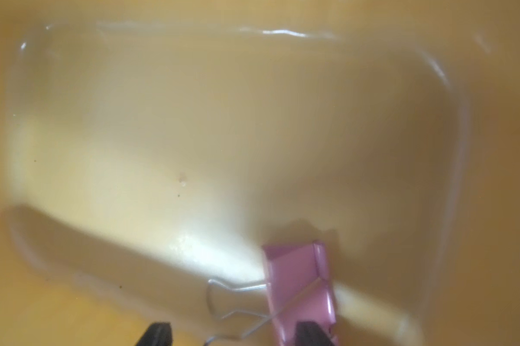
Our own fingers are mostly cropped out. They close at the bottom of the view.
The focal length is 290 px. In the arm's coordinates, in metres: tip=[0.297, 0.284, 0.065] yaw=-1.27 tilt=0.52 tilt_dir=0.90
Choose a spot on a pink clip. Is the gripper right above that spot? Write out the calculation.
Pink clip: pixel (295, 265)
Where the gripper would land: (249, 286)
Error right in the picture ≈ 0.022 m
Error up in the picture ≈ 0.015 m
Picture right, in the arm's axes = (cos(yaw), sin(yaw)) = (cos(-1.27), sin(-1.27)) = (0.296, -0.955)
Picture up, in the arm's axes = (-sin(yaw), cos(yaw)) = (0.955, 0.296)
Move = error right × picture right + error up × picture up = 0.022 × (0.296, -0.955) + 0.015 × (0.955, 0.296) = (0.021, -0.017) m
Target = tip + move = (0.297, 0.284) + (0.021, -0.017) = (0.318, 0.267) m
Length of the move = √(0.021² + (-0.017)²) = 0.027 m
Lined up (within 0.02 m)? 0.027 ≥ 0.02, so no
